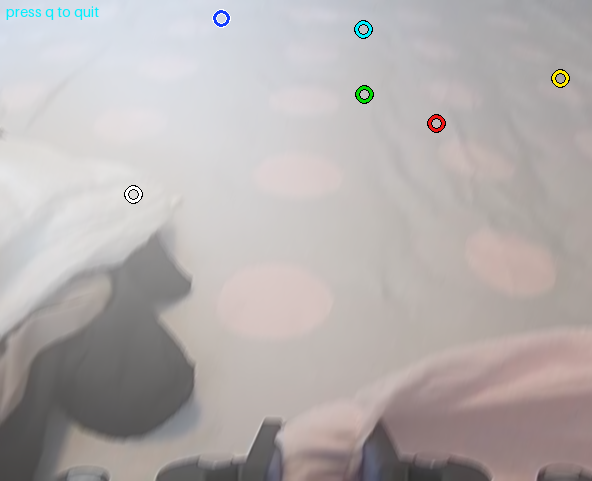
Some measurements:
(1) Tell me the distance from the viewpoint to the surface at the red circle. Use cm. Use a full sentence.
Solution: The estimated depth of the surface at the red circle from the camera is 58.1 centimeters.
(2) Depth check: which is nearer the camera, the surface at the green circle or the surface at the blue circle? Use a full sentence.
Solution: Of the surface at the green circle and the surface at the blue circle, the lower depth value goes to the surface at the green circle.
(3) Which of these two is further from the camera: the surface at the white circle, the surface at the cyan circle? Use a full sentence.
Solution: Out of the surface at the white circle and the surface at the cyan circle, the one further from the camera is the surface at the cyan circle.
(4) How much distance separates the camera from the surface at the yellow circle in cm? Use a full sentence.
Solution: The surface at the yellow circle sits 72.7 centimeters from the camera.
